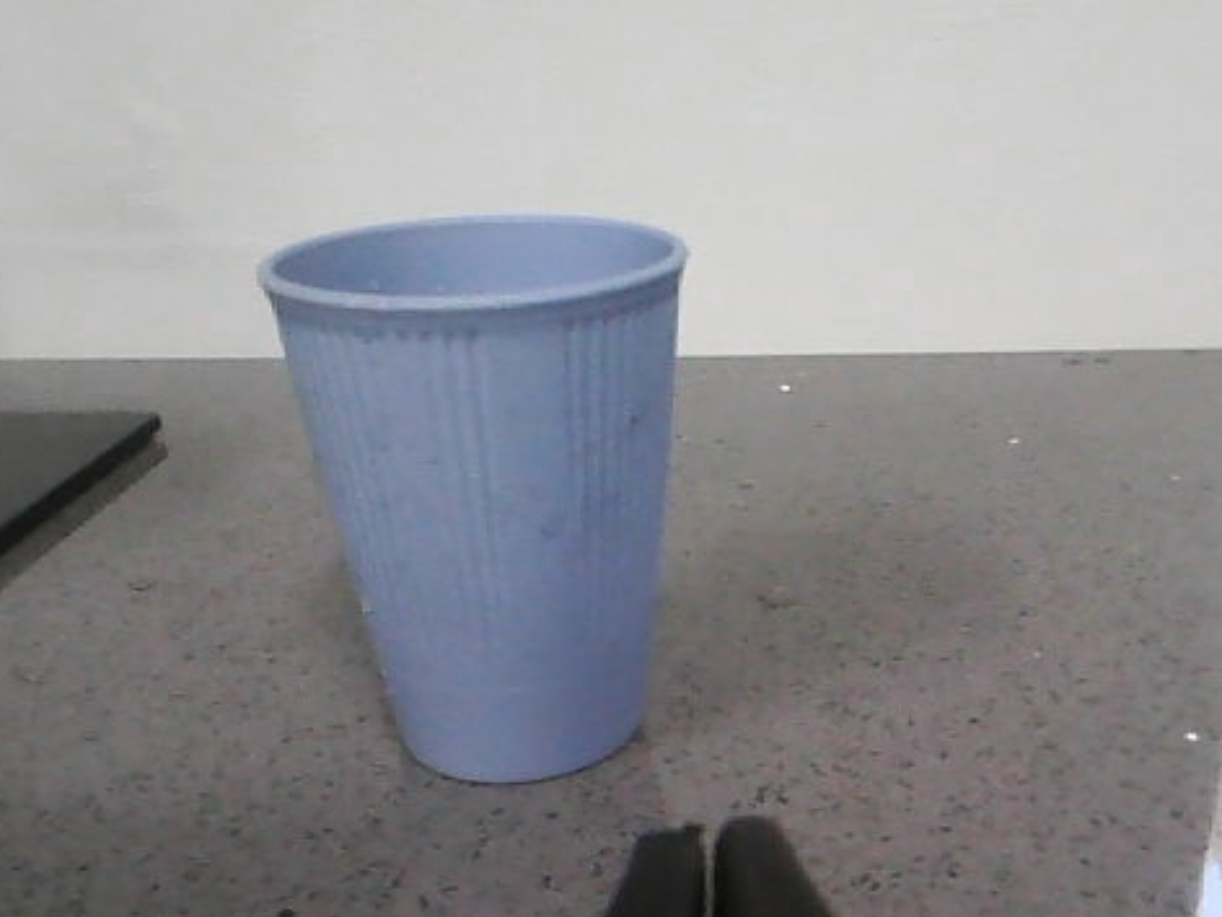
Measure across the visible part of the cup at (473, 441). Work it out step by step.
Actual size: about 12.5 cm
Edge pixels: (473, 218), (473, 781)
Apparent size = 781 - 218 = 563 px
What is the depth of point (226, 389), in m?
0.53
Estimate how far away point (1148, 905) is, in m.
0.23
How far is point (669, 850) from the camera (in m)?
0.11
